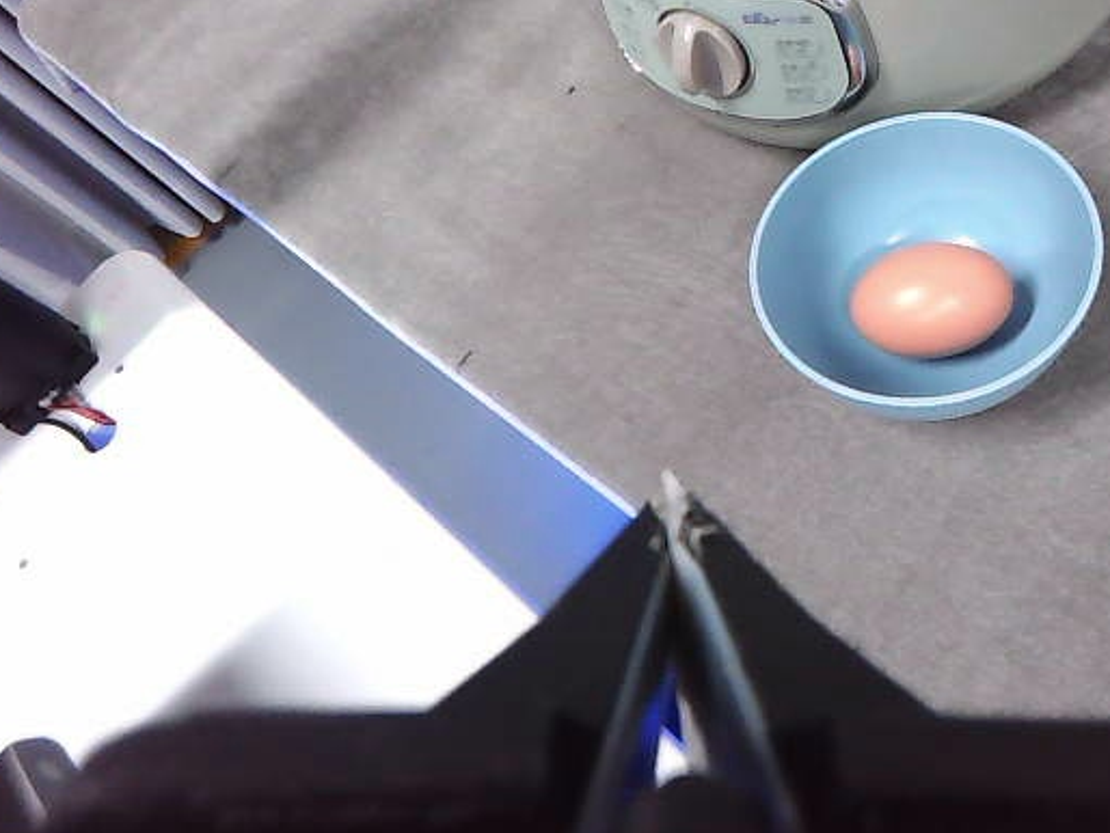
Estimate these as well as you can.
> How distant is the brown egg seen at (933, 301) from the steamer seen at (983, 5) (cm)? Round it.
11 centimeters
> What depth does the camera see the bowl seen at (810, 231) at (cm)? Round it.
38 centimeters
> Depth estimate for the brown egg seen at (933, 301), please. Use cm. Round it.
36 centimeters
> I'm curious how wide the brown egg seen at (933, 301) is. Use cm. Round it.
4 centimeters
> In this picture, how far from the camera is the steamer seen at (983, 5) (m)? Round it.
0.35 meters
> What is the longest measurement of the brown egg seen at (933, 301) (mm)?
60 millimeters
